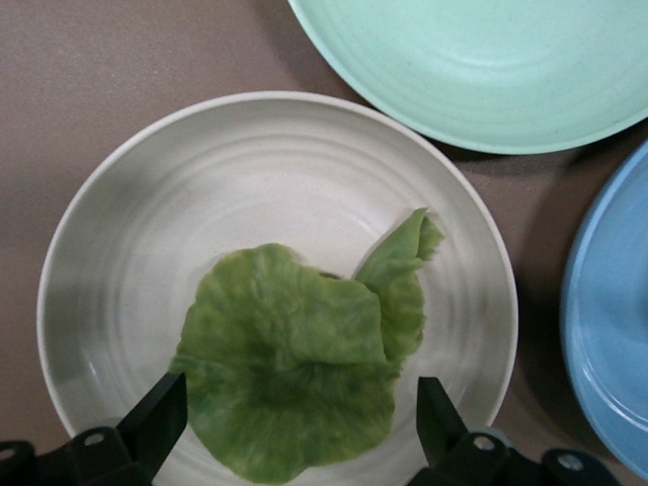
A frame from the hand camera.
Q1. Q: fingertip offset to the blue plate at (605, 278) in gripper frame?
A1. Shift 5.7 inches to the right, 1.8 inches up and 1.1 inches forward.

